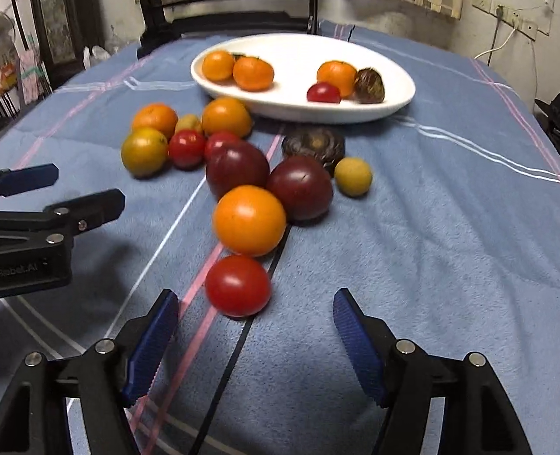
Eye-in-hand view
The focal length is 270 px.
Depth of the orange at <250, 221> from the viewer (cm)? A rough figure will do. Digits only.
13
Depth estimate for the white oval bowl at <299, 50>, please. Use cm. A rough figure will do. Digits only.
33
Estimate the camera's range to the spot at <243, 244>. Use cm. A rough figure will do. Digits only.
13
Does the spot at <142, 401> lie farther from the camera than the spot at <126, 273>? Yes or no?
no
